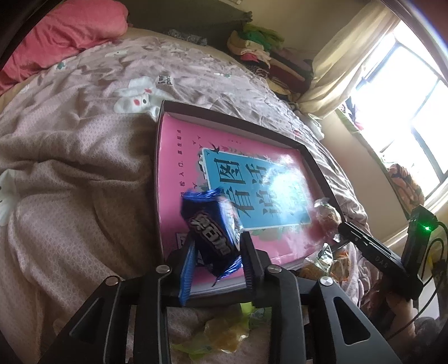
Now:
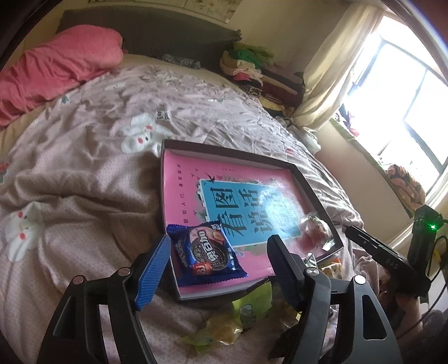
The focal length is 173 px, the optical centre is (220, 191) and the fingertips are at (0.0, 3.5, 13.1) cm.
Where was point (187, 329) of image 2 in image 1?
[179, 333]
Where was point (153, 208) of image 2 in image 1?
[143, 176]
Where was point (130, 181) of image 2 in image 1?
[119, 143]
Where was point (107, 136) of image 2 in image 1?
[99, 97]
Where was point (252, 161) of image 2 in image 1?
[260, 136]
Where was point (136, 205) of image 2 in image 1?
[122, 171]
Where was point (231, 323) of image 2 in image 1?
[237, 328]
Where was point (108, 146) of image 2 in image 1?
[99, 106]
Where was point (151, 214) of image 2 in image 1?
[141, 182]
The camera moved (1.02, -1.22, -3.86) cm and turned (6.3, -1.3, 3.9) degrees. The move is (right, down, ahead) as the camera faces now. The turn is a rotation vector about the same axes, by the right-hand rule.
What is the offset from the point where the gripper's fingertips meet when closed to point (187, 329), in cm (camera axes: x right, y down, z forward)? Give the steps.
Same point in image 1: (179, 333)
Lens distortion: large, but it mostly cancels out here
Without the rotation = (179, 333) rotated by (-6.3, 1.3, -3.9) degrees = (190, 370)
Shift in y = 370 - 329 = 41 px
Pixels from centre = 370 - 191 = 179 px
Depth = (focal length * move down - pixels from centre * move ahead) / shift = (173 * (-1.22) - 179 * (-3.86)) / 41 = (-211.06 - (-690.94)) / 41 = 479.88 / 41 = 11.7 cm
Right of the camera: about -3.0 cm
Down from the camera: about 12.4 cm
Offset = (right, down, depth) - fingertips = (-3.0, 12.4, 11.7) - (0.0, 3.5, 13.1) = (-3.0, 8.9, -1.4) cm
Between the fingers? no
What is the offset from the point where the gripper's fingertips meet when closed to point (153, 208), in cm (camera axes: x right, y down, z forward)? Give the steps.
Same point in image 1: (143, 176)
Lens distortion: small
Without the rotation = (143, 176) rotated by (-6.3, 1.3, -3.9) degrees = (148, 200)
Shift in y = 200 - 208 = -8 px, too small to triangulate
Depth by eye: about 17.9 cm
Right of the camera: about -7.4 cm
Down from the camera: about 1.8 cm
Offset = (right, down, depth) - fingertips = (-7.4, 1.8, 17.9) - (0.0, 3.5, 13.1) = (-7.4, -1.7, 4.8) cm
Between the fingers? no
